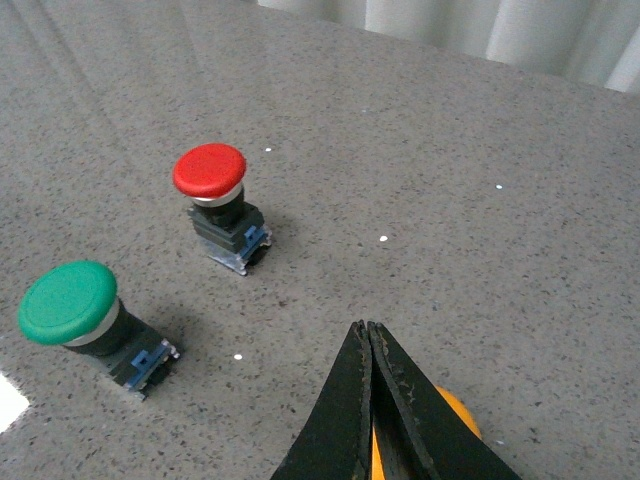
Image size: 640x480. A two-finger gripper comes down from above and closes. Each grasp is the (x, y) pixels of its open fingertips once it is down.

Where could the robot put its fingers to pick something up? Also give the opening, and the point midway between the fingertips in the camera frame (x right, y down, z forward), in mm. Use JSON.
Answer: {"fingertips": [[39, 382], [151, 282]], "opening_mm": 61, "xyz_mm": [-102, 39, 183]}

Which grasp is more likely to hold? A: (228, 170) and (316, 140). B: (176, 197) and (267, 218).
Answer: B

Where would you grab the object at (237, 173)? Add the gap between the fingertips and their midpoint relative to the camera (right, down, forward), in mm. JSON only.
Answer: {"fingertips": [[169, 220], [270, 187]], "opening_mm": 60, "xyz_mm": [-57, -24, 229]}

